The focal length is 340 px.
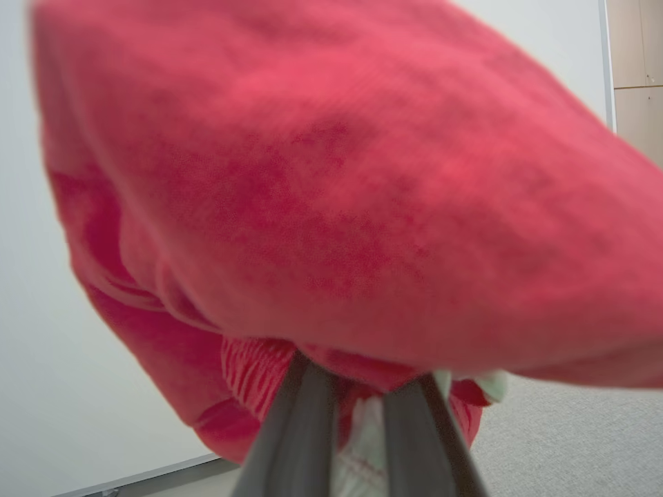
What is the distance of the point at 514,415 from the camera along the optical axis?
39.4 cm

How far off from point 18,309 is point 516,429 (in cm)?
99.2

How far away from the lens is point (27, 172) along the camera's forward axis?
2.403 ft

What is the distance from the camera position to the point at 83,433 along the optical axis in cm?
81.6

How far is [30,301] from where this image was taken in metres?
0.76

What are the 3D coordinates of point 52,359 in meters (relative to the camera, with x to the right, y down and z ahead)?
(-0.644, 0.256, 0.784)

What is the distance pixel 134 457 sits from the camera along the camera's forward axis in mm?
845

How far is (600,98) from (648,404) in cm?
101.9

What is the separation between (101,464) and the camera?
2.728 ft

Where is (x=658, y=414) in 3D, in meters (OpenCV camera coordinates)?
(0.364, 0.185, 0.345)

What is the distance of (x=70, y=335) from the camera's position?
787mm

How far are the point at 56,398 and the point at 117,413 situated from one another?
0.14 meters

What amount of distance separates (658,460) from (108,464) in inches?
42.27

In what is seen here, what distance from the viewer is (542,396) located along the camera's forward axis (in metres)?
0.41

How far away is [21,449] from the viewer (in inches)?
31.11

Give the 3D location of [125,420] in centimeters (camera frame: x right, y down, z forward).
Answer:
(-50.3, 42.0, 83.2)

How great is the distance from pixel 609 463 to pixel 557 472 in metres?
0.05

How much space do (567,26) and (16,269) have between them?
1.57 m
